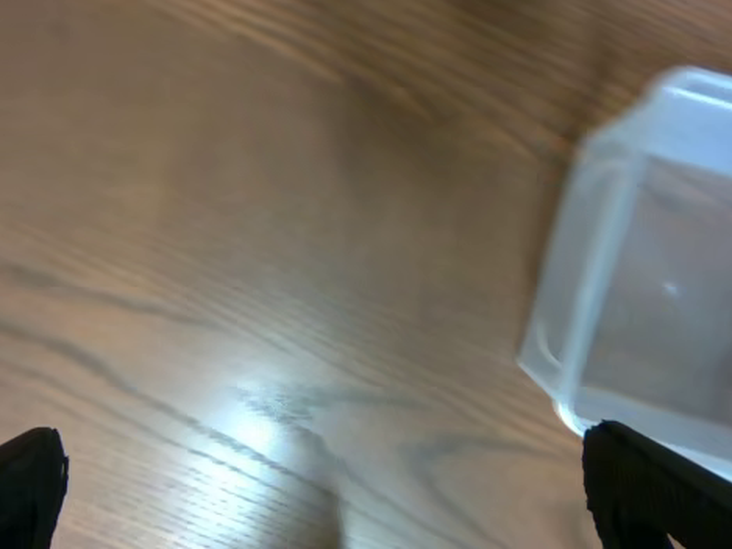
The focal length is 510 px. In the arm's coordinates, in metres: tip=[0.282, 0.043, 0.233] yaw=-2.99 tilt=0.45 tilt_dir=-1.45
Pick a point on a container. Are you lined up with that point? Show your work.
Container: at (678, 345)
Spot straight below the gripper: (334, 316)
Gap right in the picture ≈ 0.231 m
Gap up in the picture ≈ -0.018 m
Picture right, in the arm's axes = (cos(yaw), sin(yaw)) = (cos(-2.99), sin(-2.99)) = (-0.989, -0.151)
Picture up, in the arm's axes = (-sin(yaw), cos(yaw)) = (0.151, -0.989)
Move = gap right * picture right + gap up * picture up = 0.231 * (-0.989, -0.151) + (-0.018) * (0.151, -0.989) = (-0.231, -0.017) m
New position = tip + move = (0.282, 0.043) + (-0.231, -0.017) = (0.051, 0.026) m
Length of the move = sqrt((-0.231)^2 + (-0.017)^2) = 0.232 m
Lined up (within 0.02 m)? 0.232 >= 0.02, so no
